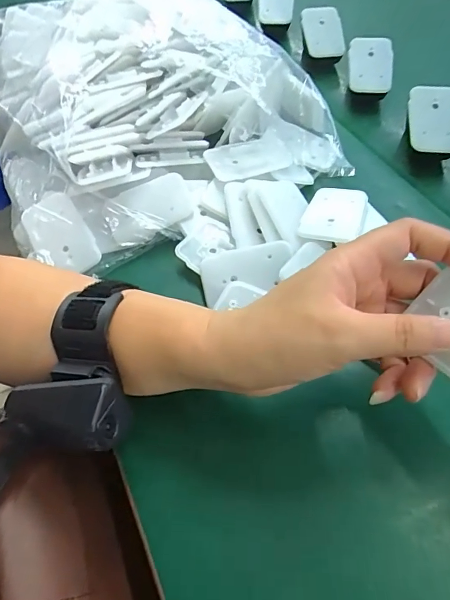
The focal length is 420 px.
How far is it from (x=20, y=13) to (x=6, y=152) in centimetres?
14.9

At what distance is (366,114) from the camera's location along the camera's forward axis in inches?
16.03

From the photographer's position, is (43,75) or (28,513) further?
(43,75)

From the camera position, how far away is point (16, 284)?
26.3 centimetres

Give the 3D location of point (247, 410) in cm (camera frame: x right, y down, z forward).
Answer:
(1.4, 7.0, 27.1)

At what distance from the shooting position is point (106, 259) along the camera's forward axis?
0.333m

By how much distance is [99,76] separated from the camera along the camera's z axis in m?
0.367

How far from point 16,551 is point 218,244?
0.757 ft

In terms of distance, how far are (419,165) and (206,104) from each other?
195 millimetres

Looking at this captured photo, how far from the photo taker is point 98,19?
0.392 m

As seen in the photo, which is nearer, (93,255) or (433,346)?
(433,346)

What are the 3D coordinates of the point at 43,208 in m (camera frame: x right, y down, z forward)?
(-0.142, -0.072, 0.334)

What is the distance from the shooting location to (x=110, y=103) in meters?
0.360

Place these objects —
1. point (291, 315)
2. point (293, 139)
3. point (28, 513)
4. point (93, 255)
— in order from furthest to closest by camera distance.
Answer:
point (293, 139)
point (93, 255)
point (28, 513)
point (291, 315)

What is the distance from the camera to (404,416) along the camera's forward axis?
254mm

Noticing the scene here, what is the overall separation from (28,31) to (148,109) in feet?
0.547

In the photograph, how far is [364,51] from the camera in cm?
42.0

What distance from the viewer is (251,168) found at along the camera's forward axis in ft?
1.137

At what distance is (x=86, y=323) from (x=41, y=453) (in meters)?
0.108

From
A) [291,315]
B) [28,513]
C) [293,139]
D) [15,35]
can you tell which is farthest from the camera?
[15,35]

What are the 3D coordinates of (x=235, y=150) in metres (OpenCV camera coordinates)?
(0.009, -0.125, 0.356)

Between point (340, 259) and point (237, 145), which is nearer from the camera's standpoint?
point (340, 259)

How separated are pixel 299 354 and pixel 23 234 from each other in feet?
0.857
